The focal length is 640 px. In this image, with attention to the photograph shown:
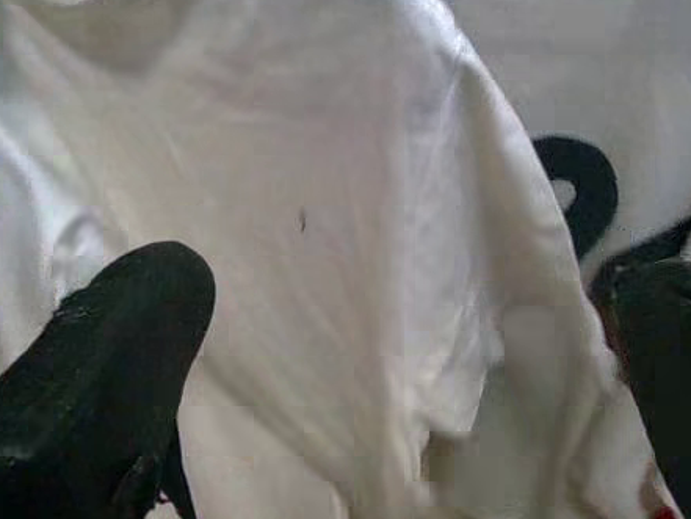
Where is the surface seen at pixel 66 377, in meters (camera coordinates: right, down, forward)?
(-0.028, 0.012, 0.066)

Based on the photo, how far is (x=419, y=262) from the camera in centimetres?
25.3

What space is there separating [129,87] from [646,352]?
0.239 meters

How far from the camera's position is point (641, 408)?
0.309 feet

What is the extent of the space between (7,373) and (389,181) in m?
0.172

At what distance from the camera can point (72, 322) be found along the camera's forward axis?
74mm

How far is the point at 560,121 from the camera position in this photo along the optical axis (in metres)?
0.290

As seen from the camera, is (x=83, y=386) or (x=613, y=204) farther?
(x=613, y=204)

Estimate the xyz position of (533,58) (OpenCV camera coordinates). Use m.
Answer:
(0.083, -0.089, 0.277)

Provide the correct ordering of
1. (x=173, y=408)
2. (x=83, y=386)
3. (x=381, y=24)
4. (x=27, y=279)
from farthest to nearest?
(x=27, y=279) → (x=381, y=24) → (x=173, y=408) → (x=83, y=386)

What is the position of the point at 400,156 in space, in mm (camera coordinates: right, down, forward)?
(19, -35, 218)

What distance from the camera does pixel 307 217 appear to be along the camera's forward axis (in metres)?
0.269

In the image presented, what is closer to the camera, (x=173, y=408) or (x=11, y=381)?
(x=11, y=381)

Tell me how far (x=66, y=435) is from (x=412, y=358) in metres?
0.232

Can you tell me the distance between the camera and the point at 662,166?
0.275 meters

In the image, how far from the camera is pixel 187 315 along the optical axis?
94 mm

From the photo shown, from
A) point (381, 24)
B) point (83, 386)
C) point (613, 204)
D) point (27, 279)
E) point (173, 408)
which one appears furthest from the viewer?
point (613, 204)

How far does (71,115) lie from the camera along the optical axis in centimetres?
28.3

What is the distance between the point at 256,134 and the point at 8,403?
0.650 feet

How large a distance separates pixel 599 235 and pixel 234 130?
0.186 metres

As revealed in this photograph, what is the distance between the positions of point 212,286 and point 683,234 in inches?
9.97

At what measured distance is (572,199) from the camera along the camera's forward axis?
31.3cm

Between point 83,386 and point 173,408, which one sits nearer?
point 83,386
